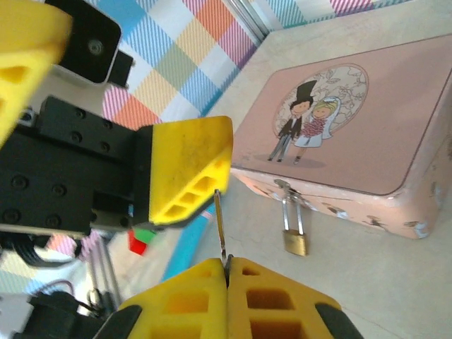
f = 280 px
Question: At which pixel can you see the tiny brass padlock, and how far away, in mm? (Use "none" if it's out of view.)
Answer: <296, 241>, 317 millimetres

Question: What's the approach-axis offset to the pink tin located at <353, 120> from the fingertips in mm? A rough figure will do. (Use "none" if it's out of view.)
Answer: 199 millimetres

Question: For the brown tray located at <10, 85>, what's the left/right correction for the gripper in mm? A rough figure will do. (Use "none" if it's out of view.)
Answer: none

